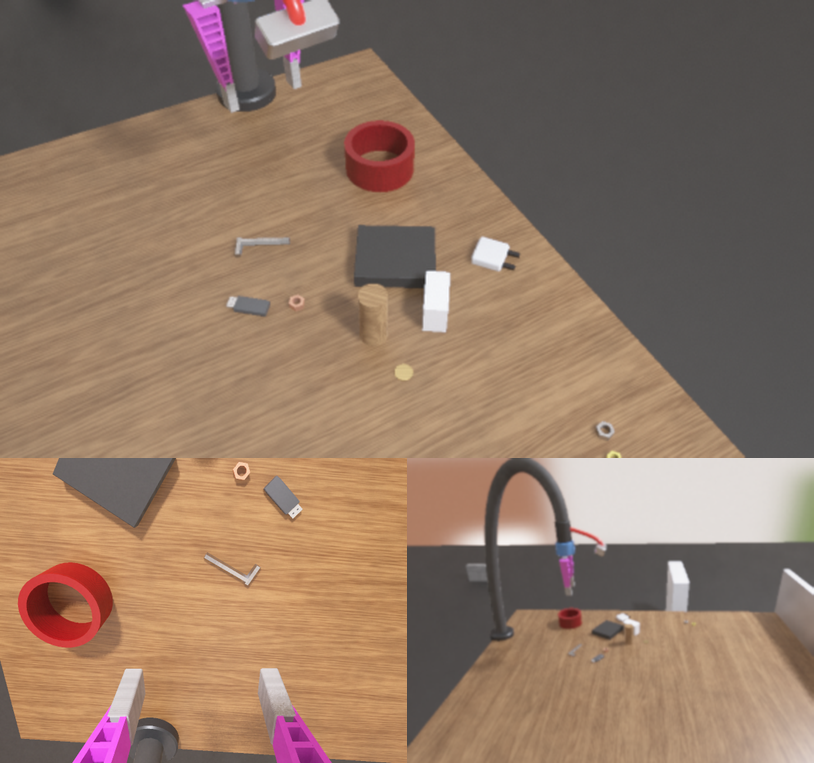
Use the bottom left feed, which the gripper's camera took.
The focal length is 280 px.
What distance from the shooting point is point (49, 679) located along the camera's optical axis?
427mm

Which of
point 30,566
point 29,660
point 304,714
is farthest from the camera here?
point 304,714

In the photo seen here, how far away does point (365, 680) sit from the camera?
1.389 ft

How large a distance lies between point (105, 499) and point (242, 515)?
15.4cm

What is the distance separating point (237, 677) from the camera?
0.422 meters

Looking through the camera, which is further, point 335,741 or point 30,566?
point 335,741

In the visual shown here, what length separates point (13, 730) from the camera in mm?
1552

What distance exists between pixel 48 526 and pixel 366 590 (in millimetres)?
404

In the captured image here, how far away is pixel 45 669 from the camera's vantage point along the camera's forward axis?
0.420 m

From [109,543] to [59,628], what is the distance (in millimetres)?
129

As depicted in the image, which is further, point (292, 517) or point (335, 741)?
point (335, 741)

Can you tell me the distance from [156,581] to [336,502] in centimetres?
23.2

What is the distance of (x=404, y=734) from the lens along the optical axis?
1.539ft

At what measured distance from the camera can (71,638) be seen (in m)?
0.348

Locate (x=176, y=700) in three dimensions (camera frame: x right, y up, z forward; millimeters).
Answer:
(-43, -143, 443)

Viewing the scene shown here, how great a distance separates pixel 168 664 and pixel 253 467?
0.281m

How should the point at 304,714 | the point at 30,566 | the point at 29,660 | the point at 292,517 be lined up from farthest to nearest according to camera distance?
the point at 304,714 > the point at 29,660 > the point at 30,566 > the point at 292,517

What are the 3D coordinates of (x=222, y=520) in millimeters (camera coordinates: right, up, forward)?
(22, 106, 328)

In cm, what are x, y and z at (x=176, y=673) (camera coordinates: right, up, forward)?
(-4.1, -9.5, 42.1)

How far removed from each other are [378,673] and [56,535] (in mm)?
480

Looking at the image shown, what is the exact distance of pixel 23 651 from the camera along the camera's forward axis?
0.407m

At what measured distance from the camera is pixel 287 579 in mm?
358
